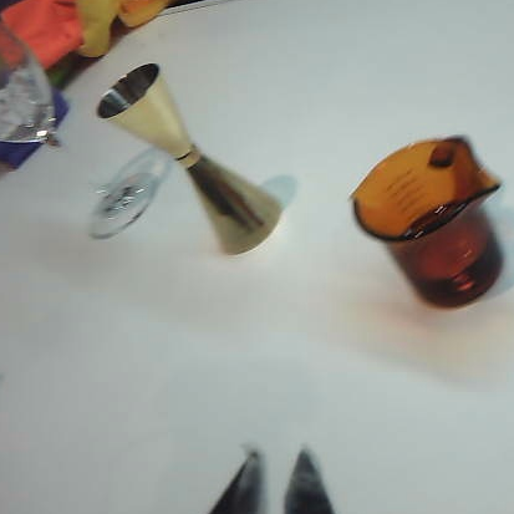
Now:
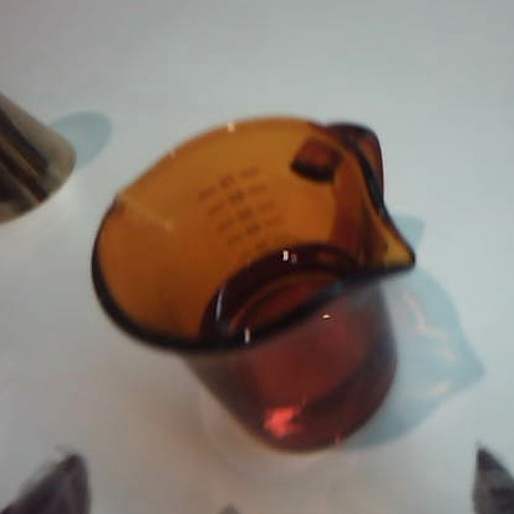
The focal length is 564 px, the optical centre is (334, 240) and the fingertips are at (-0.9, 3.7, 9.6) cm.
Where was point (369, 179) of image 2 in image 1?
[471, 156]
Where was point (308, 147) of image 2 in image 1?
[436, 152]
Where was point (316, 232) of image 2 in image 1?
[445, 195]
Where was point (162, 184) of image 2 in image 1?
[371, 186]
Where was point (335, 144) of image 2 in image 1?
[451, 145]
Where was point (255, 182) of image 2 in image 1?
[411, 177]
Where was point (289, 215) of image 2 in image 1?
[430, 190]
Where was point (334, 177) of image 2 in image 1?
[451, 163]
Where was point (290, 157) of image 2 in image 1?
[427, 160]
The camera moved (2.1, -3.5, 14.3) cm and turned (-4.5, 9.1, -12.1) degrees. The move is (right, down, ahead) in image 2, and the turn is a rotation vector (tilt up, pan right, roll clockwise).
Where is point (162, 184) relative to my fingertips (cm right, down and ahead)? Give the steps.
Same point in image 1: (371, 186)
Lens distortion: small
With the camera's turn undone = (371, 186) rotated by (4.5, -9.1, 12.1) degrees = (297, 141)
Disparity in x = 297 - 162 = 135 px
Pixels from centre = 297 - 334 = -37 px
Depth = (focal length * move right - pixels from centre * move ahead) / disparity = (564 * 2.1 - (-37) * 14.3) / 135 = (1184.4 - (-529.1)) / 135 = 1713.5 / 135 = 12.7 cm
Right of the camera = (x - centre x) * depth / focal length = (162 - 334) * 12.7 / 564 = -3.9 cm
Down from the camera = (y - centre y) * depth / focal length = (184 - 240) * 12.7 / 564 = -1.3 cm
From the fingertips = (right, down, depth) - fingertips = (-3.9, -1.3, 12.7) - (-0.9, 3.7, 9.6) = (-3.0, -5.0, 3.1) cm
If I closed now, would that point be between the fingertips? no
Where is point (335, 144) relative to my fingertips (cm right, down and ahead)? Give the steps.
Same point in image 1: (451, 145)
Lens distortion: too large to triangulate
Estimated depth: about 12.9 cm
Right of the camera = (x - centre x) * depth / focal length = (335 - 334) * 12.9 / 564 = 0.0 cm
Down from the camera = (y - centre y) * depth / focal length = (144 - 240) * 12.9 / 564 = -2.2 cm
From the fingertips = (right, down, depth) - fingertips = (0.0, -2.2, 12.9) - (-0.9, 3.7, 9.6) = (0.9, -5.9, 3.3) cm
If I closed now, would that point be between the fingertips? no
